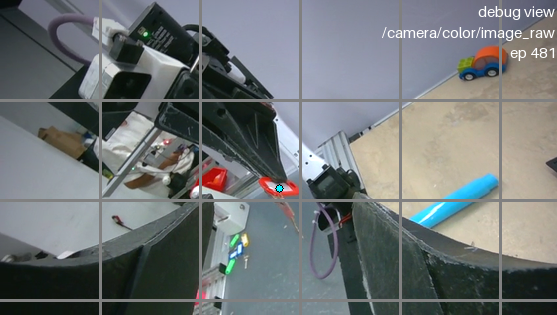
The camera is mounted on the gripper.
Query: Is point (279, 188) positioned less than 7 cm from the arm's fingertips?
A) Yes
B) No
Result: B) No
